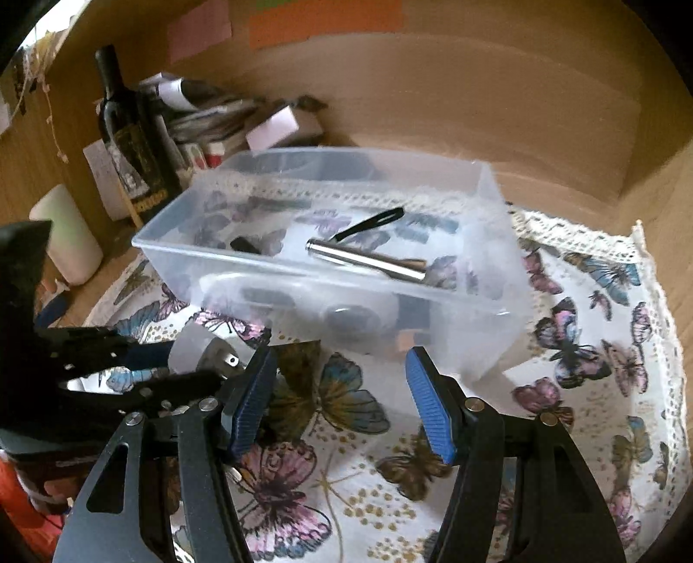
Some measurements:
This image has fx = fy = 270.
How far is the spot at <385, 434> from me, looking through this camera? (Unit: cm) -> 13.2
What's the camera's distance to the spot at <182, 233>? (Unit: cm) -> 20.8
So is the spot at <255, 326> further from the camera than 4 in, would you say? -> yes
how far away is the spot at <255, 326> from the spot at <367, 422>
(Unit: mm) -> 105
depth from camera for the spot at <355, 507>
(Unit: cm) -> 10.4
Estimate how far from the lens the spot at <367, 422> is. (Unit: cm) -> 13.8
